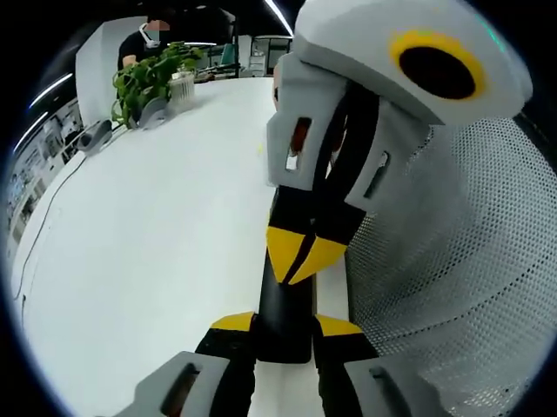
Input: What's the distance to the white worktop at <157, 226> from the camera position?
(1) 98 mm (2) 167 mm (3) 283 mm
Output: 2
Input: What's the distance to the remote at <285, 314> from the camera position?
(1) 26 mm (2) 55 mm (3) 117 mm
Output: 3
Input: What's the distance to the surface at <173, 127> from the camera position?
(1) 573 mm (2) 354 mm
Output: 2
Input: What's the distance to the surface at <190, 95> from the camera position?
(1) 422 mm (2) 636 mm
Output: 1
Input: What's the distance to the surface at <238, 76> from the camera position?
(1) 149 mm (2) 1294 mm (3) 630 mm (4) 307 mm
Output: 2
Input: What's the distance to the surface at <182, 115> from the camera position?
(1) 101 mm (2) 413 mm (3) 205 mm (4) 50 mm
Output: 2
